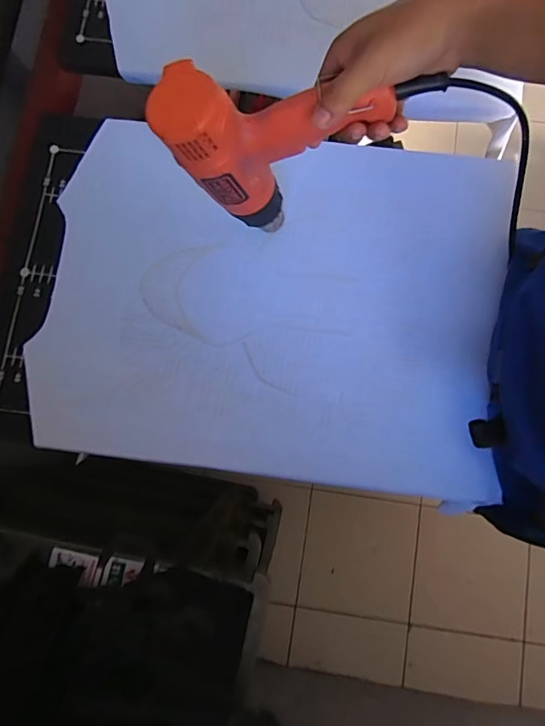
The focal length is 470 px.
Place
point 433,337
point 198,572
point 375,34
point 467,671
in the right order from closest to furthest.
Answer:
point 375,34 < point 433,337 < point 198,572 < point 467,671

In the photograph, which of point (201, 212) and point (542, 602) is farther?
point (542, 602)

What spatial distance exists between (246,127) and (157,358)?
0.290 meters

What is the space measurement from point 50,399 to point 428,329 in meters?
0.439

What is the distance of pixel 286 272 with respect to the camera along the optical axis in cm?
55.1

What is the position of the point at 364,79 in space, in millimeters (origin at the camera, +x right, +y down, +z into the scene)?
(65, -200, 311)

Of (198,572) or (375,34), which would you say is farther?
(198,572)

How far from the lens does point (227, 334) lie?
550 mm

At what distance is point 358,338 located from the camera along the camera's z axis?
0.541 metres

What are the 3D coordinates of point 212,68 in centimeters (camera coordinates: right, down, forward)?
(-7.7, -39.1, 59.8)

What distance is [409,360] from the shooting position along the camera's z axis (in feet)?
1.756

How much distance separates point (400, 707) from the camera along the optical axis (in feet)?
4.087

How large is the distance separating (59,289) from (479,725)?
1377 mm

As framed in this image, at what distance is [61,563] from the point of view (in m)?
0.576

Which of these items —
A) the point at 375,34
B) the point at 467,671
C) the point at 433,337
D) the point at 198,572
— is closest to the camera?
the point at 375,34

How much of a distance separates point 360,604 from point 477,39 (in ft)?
4.663

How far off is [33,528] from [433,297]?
55.0 centimetres

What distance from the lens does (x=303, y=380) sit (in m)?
0.540

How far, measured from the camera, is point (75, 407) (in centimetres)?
56.3

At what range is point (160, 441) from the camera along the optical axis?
0.548 m

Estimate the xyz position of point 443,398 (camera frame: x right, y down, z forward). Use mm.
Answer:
(197, 37, 529)

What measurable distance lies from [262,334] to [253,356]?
0.028 meters

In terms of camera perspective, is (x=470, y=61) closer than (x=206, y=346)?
Yes
